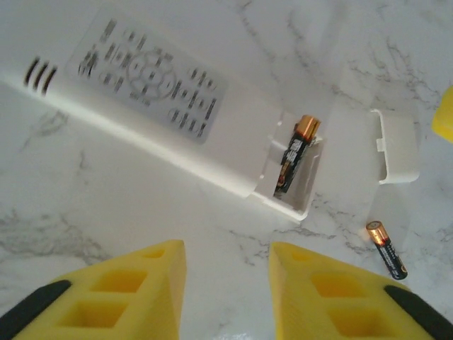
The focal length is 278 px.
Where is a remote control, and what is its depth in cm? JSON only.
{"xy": [156, 92], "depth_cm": 11.7}
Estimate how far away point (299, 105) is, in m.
0.174
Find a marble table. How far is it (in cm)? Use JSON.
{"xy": [92, 220], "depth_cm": 11.6}
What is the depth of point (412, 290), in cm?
20.4
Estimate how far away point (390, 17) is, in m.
0.232
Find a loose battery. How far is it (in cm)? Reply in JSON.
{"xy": [387, 249], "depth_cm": 18.3}
